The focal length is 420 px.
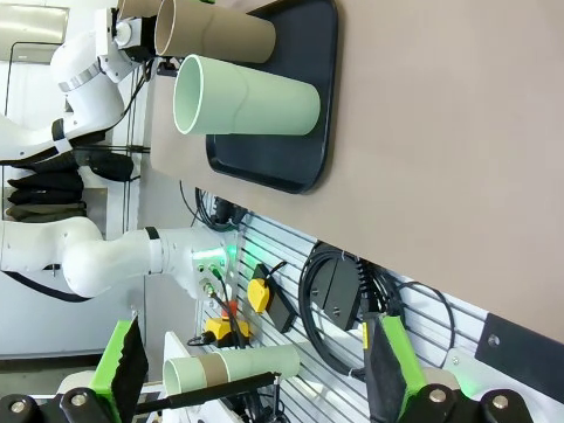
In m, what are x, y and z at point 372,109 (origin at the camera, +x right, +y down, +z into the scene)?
(0.096, -0.107, 0.428)

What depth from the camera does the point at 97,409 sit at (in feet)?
0.298

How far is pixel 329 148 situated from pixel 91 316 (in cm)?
431.7

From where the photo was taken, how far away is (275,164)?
58.7 centimetres

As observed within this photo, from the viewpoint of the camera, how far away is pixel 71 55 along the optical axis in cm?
66.8

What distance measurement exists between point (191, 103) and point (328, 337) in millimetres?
464

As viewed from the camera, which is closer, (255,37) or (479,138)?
(479,138)

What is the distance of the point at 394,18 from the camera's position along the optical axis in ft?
1.285

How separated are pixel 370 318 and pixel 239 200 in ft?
0.906

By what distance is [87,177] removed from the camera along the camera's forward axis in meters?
3.877

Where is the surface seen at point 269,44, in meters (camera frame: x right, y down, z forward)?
(-0.015, -0.241, 0.579)

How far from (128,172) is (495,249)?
3.972 metres

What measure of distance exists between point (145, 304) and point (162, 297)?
0.610 meters

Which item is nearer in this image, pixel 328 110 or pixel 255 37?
pixel 328 110

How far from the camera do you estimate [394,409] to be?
0.107 metres

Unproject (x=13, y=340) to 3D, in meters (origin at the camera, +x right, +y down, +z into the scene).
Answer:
(-2.820, 1.393, 3.689)

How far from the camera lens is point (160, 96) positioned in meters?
1.028

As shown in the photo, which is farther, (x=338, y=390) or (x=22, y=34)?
(x=22, y=34)

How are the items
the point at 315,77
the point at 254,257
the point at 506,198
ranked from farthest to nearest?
the point at 254,257 > the point at 315,77 > the point at 506,198

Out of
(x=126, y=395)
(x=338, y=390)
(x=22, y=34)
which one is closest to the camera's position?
(x=126, y=395)

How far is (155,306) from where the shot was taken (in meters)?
4.097

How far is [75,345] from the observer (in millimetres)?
4058

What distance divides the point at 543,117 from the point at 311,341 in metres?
0.569
